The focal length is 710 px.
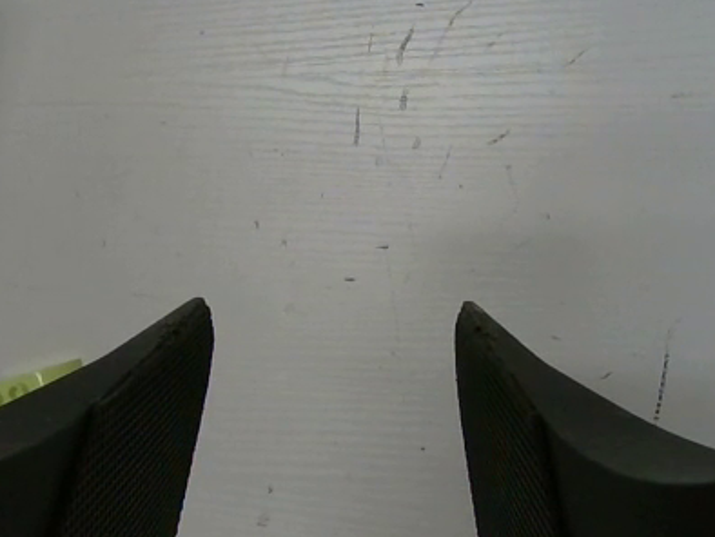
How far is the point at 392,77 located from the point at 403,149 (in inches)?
1.31

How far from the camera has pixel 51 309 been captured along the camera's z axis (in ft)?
1.198

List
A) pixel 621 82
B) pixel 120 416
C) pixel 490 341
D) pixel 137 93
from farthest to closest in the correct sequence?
pixel 137 93 > pixel 621 82 > pixel 490 341 > pixel 120 416

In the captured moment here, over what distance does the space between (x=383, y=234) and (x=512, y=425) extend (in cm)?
23.5

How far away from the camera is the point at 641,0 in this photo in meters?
0.292

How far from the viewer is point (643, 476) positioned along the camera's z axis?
0.061 metres

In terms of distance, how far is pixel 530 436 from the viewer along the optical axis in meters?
0.083

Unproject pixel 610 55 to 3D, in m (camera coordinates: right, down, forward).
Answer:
(0.107, -0.091, 0.297)

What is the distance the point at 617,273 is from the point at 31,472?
273 millimetres

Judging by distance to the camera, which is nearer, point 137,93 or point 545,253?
point 545,253

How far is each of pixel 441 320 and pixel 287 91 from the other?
12.7 centimetres

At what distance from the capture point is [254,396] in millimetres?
344

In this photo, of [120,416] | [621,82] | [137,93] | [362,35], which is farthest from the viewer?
[137,93]

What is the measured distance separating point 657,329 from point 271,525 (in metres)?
0.201

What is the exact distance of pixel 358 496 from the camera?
0.336 metres

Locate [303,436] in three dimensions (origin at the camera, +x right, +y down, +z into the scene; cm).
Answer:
(-2.5, 7.9, 34.0)

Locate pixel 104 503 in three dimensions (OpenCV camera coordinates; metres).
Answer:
(-0.032, 0.030, 0.091)

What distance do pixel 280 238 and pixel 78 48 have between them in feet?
0.467

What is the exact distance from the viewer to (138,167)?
34.9 cm

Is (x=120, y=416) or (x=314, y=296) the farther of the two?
(x=314, y=296)

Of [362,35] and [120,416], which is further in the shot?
[362,35]

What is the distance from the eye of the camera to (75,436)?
0.082 metres

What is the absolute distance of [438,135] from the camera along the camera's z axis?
0.315 m
